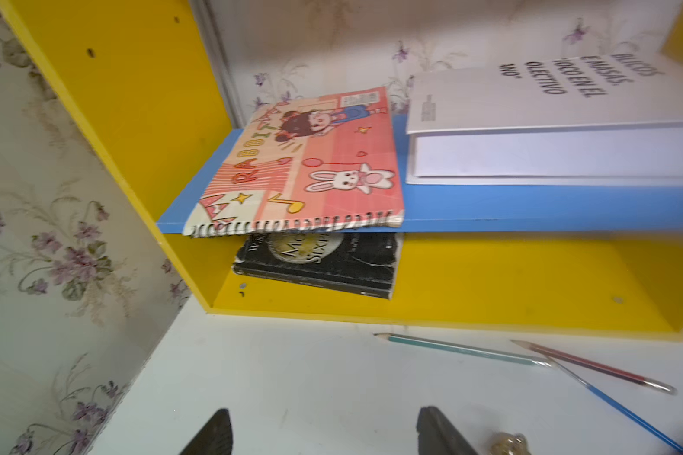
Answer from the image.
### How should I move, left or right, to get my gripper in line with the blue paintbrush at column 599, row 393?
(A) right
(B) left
A

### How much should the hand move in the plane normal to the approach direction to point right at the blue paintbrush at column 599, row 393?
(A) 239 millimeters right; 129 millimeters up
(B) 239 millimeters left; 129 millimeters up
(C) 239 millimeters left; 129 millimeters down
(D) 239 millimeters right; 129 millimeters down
D

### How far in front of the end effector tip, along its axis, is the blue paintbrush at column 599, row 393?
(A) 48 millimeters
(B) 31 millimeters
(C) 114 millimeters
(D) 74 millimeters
C

